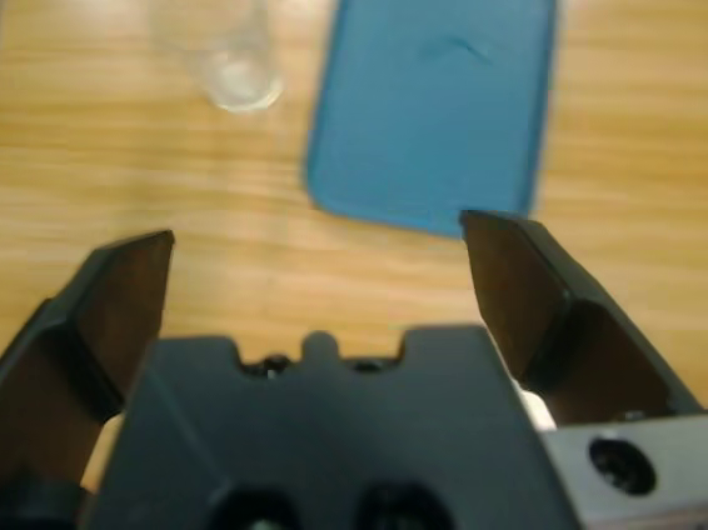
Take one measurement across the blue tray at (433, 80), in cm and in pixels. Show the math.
Actual size ≈ 17.3 cm
Edge pixels: (326, 66), (547, 100)
Size in pixels = √((547 - 326)² + (100 - 66)²) = 224 px
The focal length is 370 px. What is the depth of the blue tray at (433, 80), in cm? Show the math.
Depth = focal length × actual size / size in pixels = 370 × 17.3 / 224 = 28.6 cm
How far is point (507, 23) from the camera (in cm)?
29.0
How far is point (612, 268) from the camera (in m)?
0.26
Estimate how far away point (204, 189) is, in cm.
30.8
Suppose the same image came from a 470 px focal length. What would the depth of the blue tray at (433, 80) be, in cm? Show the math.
Depth = focal length × actual size / size in pixels = 470 × 17.3 / 224 = 36.3 cm
